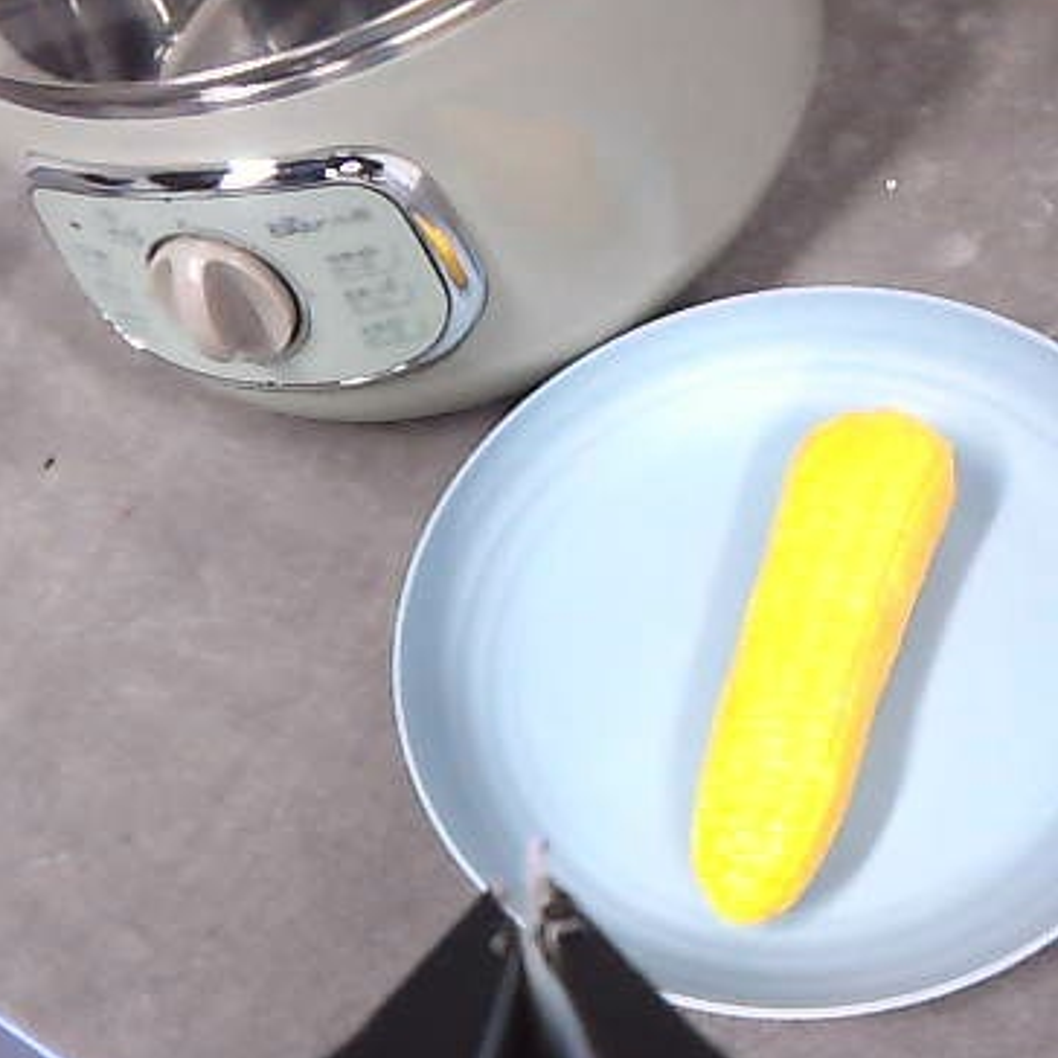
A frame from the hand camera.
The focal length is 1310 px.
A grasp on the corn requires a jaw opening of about 3.4 centimeters.
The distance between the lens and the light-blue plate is 36.7 centimeters.
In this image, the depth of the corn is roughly 31.3 centimeters.
